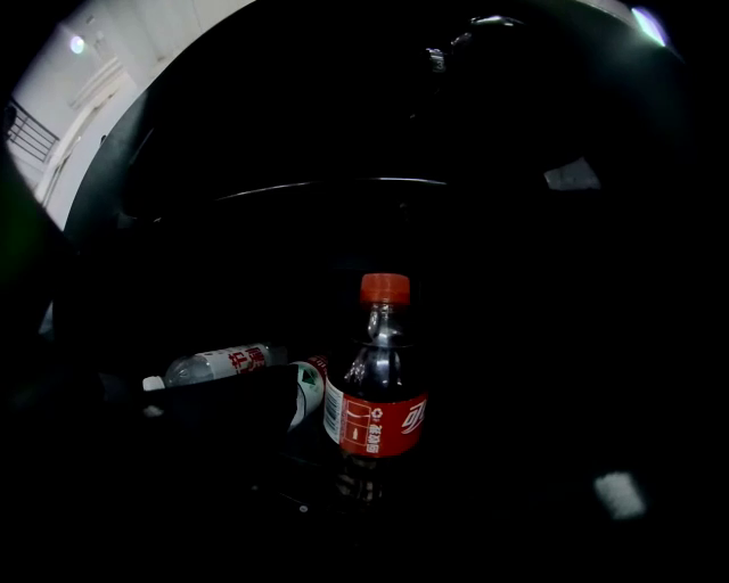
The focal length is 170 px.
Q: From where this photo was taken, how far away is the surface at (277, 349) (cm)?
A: 26.7 cm
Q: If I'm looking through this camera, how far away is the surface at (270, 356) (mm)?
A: 244 mm
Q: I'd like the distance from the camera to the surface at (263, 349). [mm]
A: 242 mm
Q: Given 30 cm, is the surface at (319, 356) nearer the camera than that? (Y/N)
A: Y
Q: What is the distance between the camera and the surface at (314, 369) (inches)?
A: 7.6 in
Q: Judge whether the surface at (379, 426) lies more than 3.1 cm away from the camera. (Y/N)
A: Y
